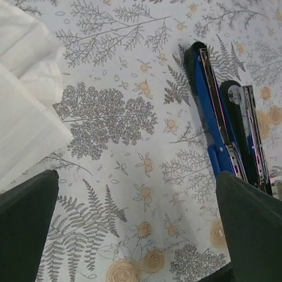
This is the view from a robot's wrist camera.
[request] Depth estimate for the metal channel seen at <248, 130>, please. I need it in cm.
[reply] 39.5 centimeters.
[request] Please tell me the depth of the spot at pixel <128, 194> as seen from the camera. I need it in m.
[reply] 0.345 meters.
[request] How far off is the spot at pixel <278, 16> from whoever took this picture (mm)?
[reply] 491 millimeters.
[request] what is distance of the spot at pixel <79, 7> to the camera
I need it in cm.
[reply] 34.8 centimeters.
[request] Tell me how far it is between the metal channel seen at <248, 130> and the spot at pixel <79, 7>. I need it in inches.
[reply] 10.5 inches.
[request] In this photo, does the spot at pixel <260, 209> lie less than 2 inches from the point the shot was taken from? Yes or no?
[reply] No.
